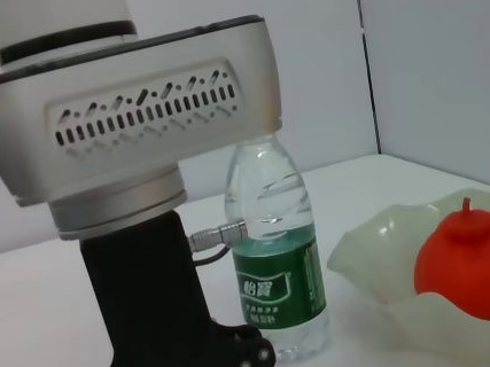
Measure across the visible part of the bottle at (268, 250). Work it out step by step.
Real size ≈ 5.6 cm
Opposite edges: (234, 256), (315, 242)
Size in pixels = √((315 - 234)² + (256 - 242)²) = 82 px
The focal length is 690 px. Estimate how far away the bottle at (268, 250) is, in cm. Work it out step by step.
Distance = focal length · real size / size in pixels = 690 · 5.6 / 82 = 47.1 cm
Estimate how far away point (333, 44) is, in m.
0.972
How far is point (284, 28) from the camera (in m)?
0.938
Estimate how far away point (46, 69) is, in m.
0.237
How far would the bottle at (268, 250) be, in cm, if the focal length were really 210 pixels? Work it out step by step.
Distance = focal length · real size / size in pixels = 210 · 5.6 / 82 = 14.3 cm
